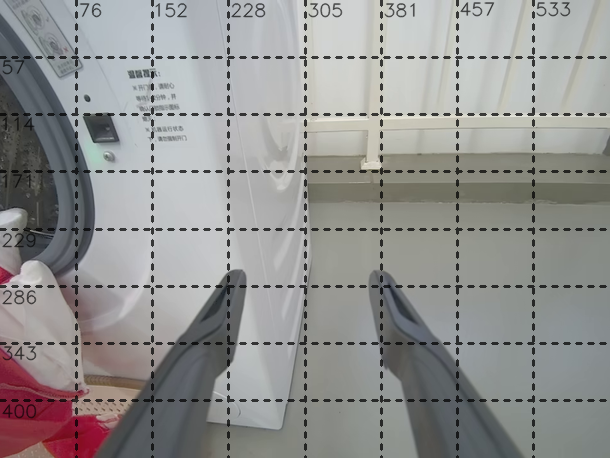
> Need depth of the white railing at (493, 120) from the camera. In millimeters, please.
1117 mm
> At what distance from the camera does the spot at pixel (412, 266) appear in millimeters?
845 mm
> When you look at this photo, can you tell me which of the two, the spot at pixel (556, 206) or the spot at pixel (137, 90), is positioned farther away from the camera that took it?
The spot at pixel (556, 206)
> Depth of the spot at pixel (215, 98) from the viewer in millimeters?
227 mm
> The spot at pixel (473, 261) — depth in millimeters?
847 mm
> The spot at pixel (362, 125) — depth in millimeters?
1184 mm
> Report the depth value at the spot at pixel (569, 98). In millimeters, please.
1035 mm
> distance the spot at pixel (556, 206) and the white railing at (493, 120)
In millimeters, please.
361 mm
